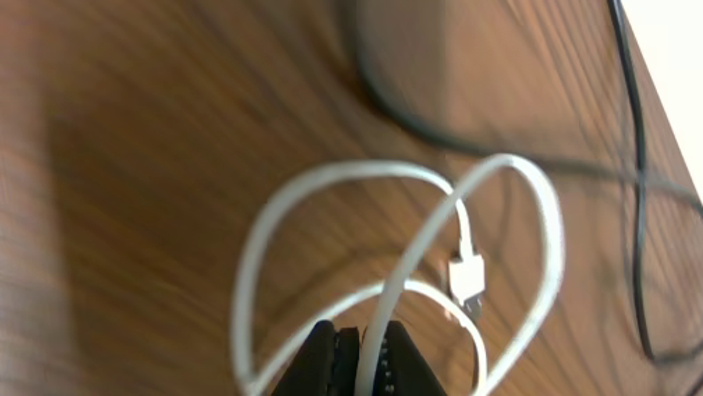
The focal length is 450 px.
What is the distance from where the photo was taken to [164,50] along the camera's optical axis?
0.373 feet

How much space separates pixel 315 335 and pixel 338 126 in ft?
0.250

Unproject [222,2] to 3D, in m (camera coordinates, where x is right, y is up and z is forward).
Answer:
(-0.034, 0.052, 0.119)

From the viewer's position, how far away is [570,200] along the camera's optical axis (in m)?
0.218

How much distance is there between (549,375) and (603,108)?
138 millimetres

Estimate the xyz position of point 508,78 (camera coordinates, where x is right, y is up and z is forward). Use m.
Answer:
(0.065, 0.049, 0.183)

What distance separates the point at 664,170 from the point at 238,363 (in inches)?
10.48

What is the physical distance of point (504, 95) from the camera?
0.600ft

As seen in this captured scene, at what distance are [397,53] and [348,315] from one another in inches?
3.55

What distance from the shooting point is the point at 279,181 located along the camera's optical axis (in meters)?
0.136

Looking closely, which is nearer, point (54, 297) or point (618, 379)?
point (54, 297)

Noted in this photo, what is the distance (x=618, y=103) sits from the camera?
0.230m

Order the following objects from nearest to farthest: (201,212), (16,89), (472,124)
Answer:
(16,89) → (201,212) → (472,124)

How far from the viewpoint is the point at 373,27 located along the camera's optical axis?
14.5 centimetres

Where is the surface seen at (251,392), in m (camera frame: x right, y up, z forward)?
(-0.031, -0.060, 0.141)

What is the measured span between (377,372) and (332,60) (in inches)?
3.72

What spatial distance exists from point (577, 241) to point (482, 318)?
0.236 feet

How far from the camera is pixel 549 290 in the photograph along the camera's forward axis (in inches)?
8.60

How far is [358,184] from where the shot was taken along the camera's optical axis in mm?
151

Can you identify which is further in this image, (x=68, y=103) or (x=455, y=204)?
(x=455, y=204)

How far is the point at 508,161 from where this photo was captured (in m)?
0.189

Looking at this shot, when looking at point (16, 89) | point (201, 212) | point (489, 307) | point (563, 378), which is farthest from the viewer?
point (563, 378)

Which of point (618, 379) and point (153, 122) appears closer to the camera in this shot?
point (153, 122)
